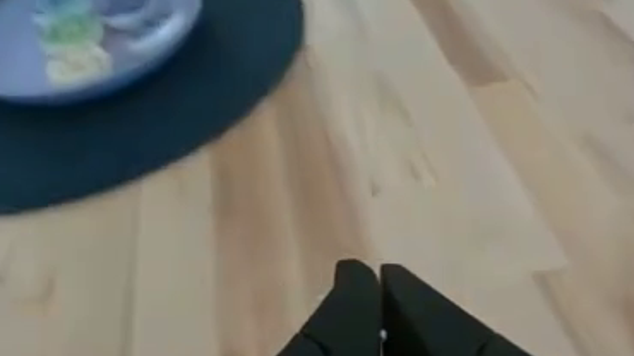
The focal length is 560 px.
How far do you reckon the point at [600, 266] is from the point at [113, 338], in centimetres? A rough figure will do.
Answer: 24
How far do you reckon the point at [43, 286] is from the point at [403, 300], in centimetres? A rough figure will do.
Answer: 26
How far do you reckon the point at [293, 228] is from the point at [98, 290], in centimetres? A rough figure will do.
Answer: 11
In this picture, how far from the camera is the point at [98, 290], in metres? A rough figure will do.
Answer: 0.29
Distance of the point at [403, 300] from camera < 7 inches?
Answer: yes
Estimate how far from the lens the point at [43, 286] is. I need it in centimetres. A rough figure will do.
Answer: 30
